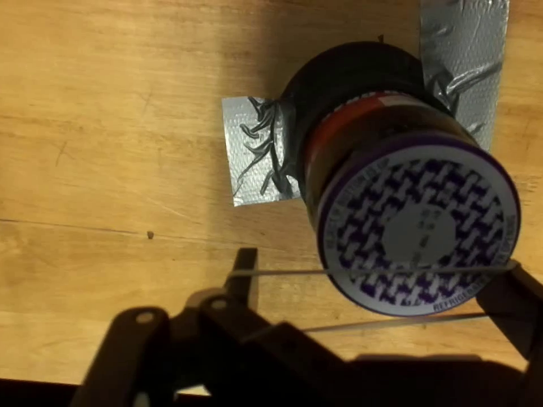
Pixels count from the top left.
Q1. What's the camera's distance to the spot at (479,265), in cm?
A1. 13.6 centimetres.

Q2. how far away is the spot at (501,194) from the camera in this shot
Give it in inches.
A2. 4.9 inches.

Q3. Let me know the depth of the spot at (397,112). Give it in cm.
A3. 14.5 centimetres.

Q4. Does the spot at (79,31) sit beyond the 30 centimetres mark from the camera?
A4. No.

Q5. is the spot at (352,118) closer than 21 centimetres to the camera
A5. Yes.

